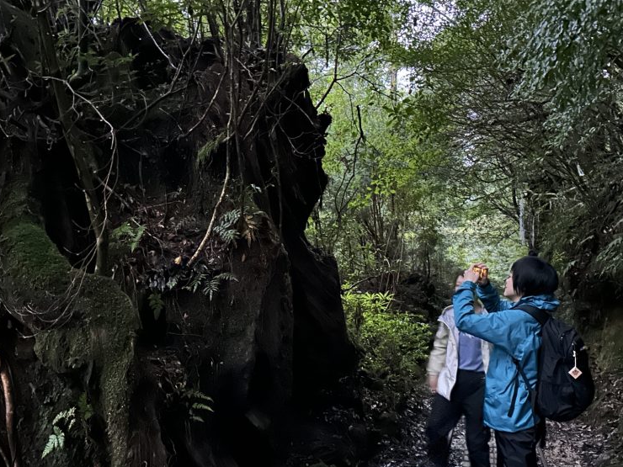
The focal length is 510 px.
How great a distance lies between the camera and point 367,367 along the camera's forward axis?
10.4 metres

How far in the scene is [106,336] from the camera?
4.41 meters

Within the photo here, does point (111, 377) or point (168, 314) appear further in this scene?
point (168, 314)

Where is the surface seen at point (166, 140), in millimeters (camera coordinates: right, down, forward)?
(-2031, -1293, 7164)

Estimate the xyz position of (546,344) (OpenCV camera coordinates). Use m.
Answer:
(1.96, 0.93, 4.32)

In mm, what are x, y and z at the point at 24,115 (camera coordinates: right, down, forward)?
(-3115, -1274, 5522)

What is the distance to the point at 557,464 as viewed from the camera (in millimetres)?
7493

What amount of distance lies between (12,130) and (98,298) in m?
2.25

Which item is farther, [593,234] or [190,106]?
[593,234]

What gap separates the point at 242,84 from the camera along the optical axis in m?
7.39

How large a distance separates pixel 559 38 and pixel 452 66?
660cm

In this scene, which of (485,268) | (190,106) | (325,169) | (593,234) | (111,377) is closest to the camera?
(111,377)

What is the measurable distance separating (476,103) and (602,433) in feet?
24.8

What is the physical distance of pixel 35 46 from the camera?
584cm

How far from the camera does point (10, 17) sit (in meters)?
5.81

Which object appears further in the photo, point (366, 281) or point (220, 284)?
point (366, 281)

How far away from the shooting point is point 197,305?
6032 mm

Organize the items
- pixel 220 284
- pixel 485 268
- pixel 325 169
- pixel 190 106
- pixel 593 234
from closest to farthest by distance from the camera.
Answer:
1. pixel 485 268
2. pixel 220 284
3. pixel 190 106
4. pixel 593 234
5. pixel 325 169

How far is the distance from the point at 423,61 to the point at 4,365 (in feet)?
30.5

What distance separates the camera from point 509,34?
9.39 meters

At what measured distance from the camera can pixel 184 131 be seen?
724cm

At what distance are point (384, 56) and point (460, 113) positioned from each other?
2300 millimetres

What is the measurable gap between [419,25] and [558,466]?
8837 mm
